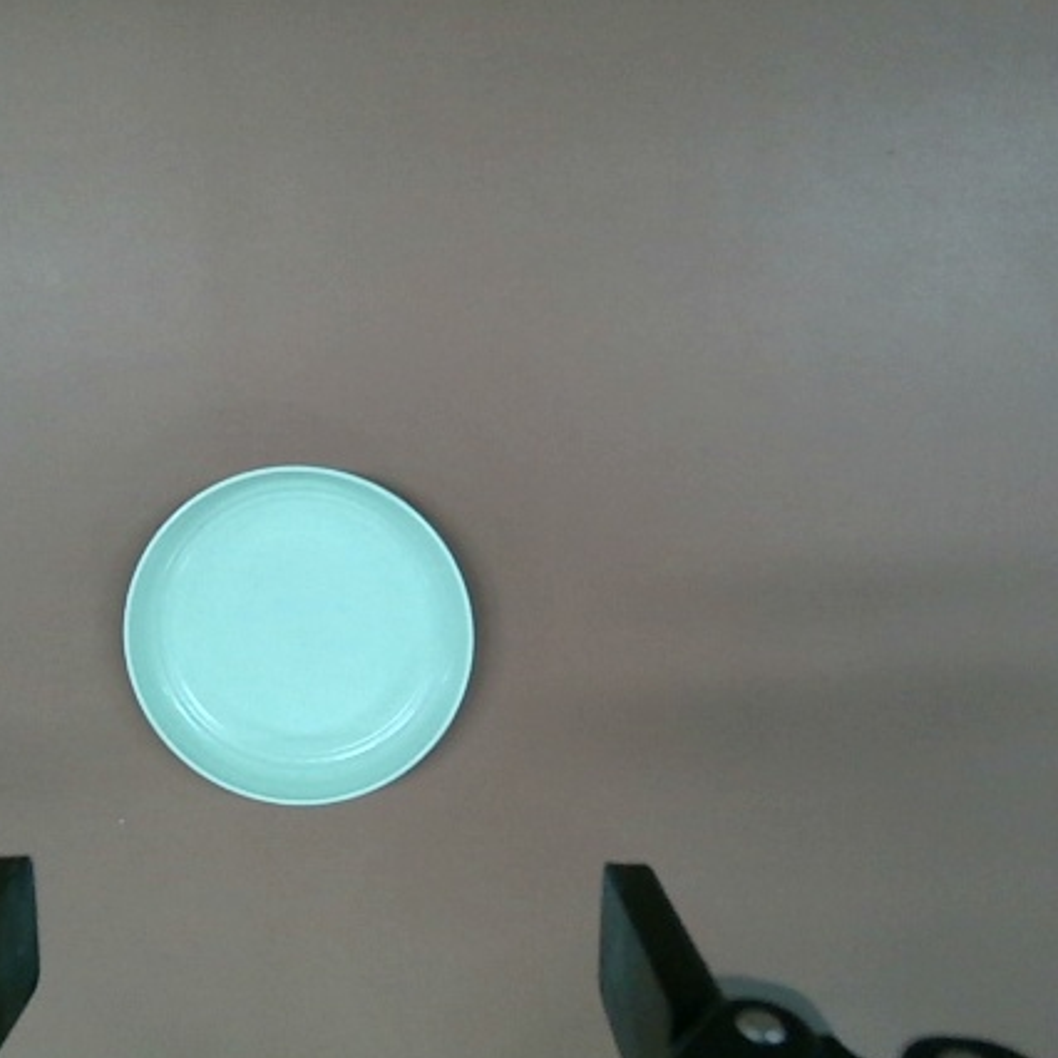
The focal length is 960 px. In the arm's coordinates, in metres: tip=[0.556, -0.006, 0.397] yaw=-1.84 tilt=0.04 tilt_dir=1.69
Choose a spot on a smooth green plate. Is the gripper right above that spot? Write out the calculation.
Smooth green plate: at (299, 617)
Where the gripper would land: (392, 549)
Gap right in the picture ≈ -0.055 m
Gap up in the picture ≈ -0.040 m
Picture right, in the arm's axes = (cos(yaw), sin(yaw)) = (cos(-1.84), sin(-1.84)) = (-0.266, -0.964)
Picture up, in the arm's axes = (-sin(yaw), cos(yaw)) = (0.964, -0.266)
Move = gap right × picture right + gap up × picture up = -0.055 × (-0.266, -0.964) + (-0.040) × (0.964, -0.266) = (-0.024, 0.064) m
New position = tip + move = (0.556, -0.006) + (-0.024, 0.064) = (0.532, 0.058) m
Distance to move = √((-0.024)² + 0.064²) = 0.068 m
Lined up (within 0.02 m)? 0.068 ≥ 0.02, so no
